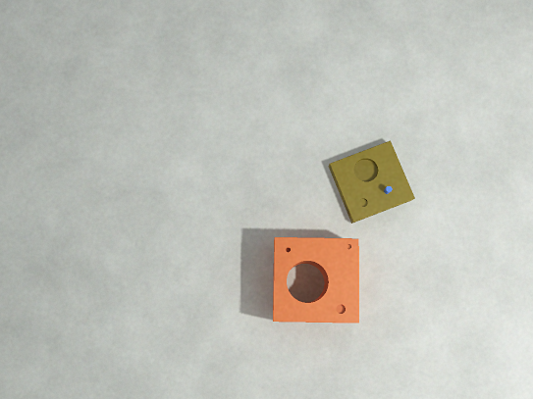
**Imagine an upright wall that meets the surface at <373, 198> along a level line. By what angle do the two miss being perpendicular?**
Roughly 0 deg.

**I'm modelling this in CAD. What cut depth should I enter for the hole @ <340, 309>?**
Roughly 4 mm.

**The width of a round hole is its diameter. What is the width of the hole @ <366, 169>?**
Roughly 23 mm.

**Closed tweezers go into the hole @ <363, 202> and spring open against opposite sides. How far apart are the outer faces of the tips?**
Roughly 8 mm.

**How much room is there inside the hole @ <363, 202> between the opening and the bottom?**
Roughly 3 mm.

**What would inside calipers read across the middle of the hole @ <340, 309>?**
Roughly 8 mm.

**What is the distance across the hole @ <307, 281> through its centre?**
Roughly 37 mm.

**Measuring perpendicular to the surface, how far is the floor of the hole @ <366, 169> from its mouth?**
Roughly 6 mm.

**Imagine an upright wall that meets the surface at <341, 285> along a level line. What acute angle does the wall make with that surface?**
Roughly 90 deg.

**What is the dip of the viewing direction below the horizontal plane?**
Roughly 81 deg.

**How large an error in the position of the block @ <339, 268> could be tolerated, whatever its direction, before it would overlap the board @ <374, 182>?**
Roughly 19 mm.

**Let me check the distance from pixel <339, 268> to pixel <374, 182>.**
Roughly 97 mm.

